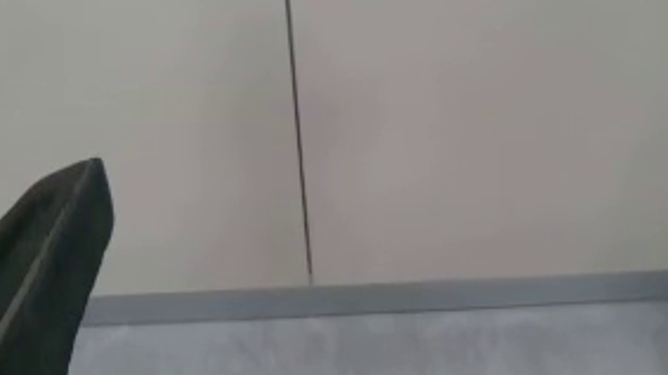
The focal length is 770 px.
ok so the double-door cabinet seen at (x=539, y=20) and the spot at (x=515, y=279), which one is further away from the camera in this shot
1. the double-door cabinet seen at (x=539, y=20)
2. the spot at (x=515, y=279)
2. the spot at (x=515, y=279)

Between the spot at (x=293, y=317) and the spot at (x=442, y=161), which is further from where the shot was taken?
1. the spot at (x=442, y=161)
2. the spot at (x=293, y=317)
2. the spot at (x=293, y=317)

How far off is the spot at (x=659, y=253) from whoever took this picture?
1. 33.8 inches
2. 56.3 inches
1. 33.8 inches

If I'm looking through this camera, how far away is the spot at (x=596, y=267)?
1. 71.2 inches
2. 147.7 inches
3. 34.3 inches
3. 34.3 inches

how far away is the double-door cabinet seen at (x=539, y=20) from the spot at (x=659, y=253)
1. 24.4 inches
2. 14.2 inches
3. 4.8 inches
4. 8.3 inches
2. 14.2 inches

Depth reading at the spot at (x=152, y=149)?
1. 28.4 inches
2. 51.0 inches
1. 28.4 inches

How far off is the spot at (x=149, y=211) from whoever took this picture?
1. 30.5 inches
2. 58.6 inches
1. 30.5 inches

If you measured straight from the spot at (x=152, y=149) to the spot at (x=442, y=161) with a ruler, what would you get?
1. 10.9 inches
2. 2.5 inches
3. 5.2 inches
1. 10.9 inches

